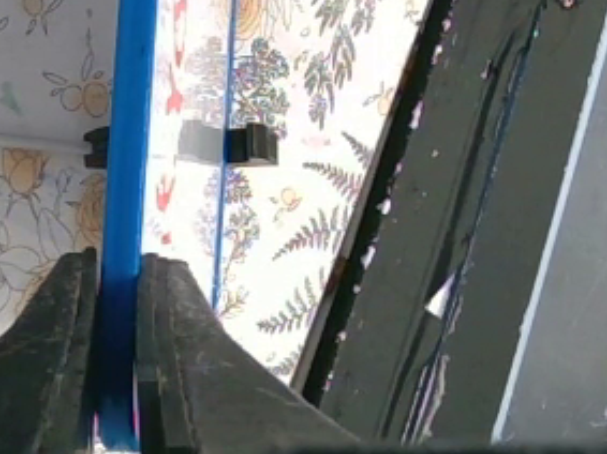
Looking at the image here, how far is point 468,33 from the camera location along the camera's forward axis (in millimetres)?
480

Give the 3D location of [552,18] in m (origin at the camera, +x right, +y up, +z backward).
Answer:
(0.133, 0.115, -0.527)

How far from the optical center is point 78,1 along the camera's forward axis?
324 mm

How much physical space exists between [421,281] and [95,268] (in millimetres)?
339

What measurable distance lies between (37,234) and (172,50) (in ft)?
0.570

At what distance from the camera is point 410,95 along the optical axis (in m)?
0.453

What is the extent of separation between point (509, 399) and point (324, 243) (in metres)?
0.155

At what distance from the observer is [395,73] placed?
445 mm

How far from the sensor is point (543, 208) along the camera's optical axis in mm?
524

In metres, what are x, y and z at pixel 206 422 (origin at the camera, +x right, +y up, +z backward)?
(-0.009, -0.017, -0.082)

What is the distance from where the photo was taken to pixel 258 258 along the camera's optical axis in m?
0.388

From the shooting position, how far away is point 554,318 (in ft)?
1.744

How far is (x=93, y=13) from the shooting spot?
1.078 feet

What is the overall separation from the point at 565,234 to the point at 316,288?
18.7 centimetres

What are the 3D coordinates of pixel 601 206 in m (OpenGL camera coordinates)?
(0.166, 0.013, -0.564)

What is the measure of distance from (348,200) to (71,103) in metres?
0.147

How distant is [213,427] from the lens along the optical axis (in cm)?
8.1
